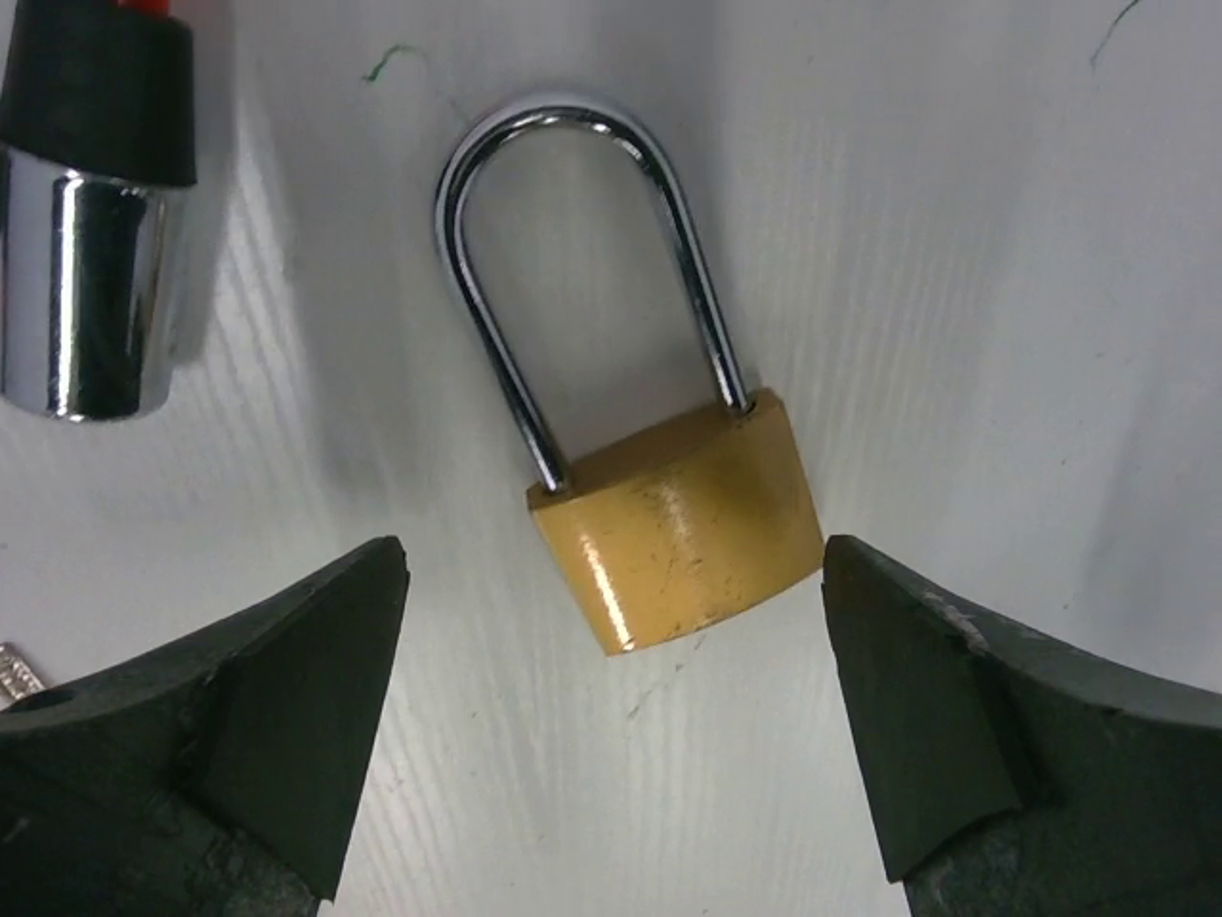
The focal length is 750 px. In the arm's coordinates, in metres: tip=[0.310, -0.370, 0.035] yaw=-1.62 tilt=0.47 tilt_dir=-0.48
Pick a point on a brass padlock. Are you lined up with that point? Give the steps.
Brass padlock: pixel (680, 524)
Going straight down, the gripper lands at: (606, 541)
Offset right in the picture ≈ 0.016 m
Offset up in the picture ≈ 0.003 m
Picture right, in the arm's axes = (cos(yaw), sin(yaw)) = (cos(-1.62), sin(-1.62)) = (-0.049, -0.999)
Picture up, in the arm's axes = (-sin(yaw), cos(yaw)) = (0.999, -0.049)
Move = offset right * picture right + offset up * picture up = 0.016 * (-0.049, -0.999) + 0.003 * (0.999, -0.049) = (0.002, -0.016) m
Goal = tip + move = (0.310, -0.370) + (0.002, -0.016) = (0.312, -0.386) m
Length of the move = sqrt(0.002^2 + (-0.016)^2) = 0.016 m
Lined up (within 0.02 m)? 0.016 < 0.02, so yes
